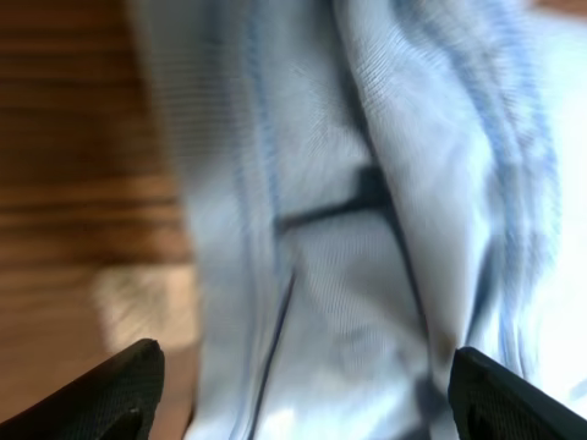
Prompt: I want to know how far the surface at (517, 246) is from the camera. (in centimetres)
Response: around 10.1 centimetres

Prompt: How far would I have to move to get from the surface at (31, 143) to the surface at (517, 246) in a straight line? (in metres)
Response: around 0.116 metres

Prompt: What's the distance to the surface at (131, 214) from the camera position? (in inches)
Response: around 3.7 inches

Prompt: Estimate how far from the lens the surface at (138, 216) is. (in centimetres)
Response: around 9.3 centimetres

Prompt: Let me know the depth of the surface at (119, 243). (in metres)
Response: around 0.096 metres

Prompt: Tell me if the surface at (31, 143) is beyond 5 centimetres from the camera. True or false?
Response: true

